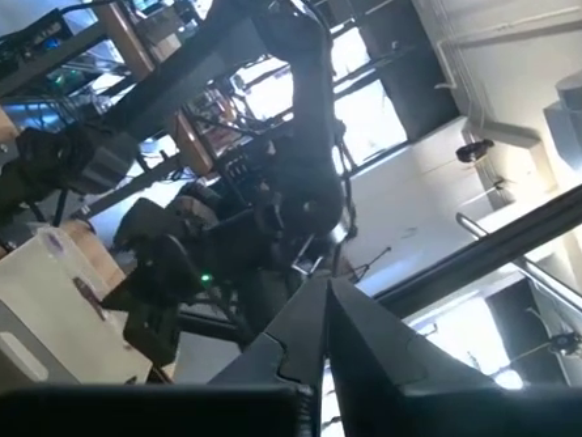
From the camera, how far is the spot at pixel (461, 54)? Answer in meters. A rough figure will do. -> About 4.1m from the camera.
how far is it the spot at pixel (202, 155) to the spot at pixel (232, 22)
Answer in meters. A rough figure will do. -> Straight line: 1.4m.
If I'm looking through this camera, how far away is the spot at pixel (429, 245)? Answer in meters. A rough figure will do. -> Roughly 4.7m from the viewpoint.
Does the spot at pixel (123, 241) appear closer to the camera than the spot at pixel (202, 155) in this picture? (Y/N) -> Y
